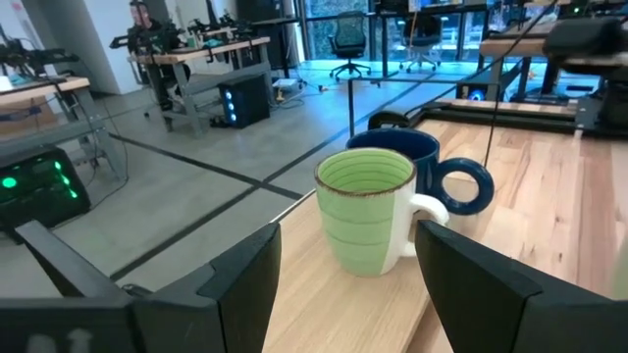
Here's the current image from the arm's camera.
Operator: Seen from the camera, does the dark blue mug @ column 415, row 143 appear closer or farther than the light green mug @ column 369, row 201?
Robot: farther
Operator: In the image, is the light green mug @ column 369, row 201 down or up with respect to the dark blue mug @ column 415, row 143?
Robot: down
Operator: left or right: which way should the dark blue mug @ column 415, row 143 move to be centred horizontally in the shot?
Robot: left
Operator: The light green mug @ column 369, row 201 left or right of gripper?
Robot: right
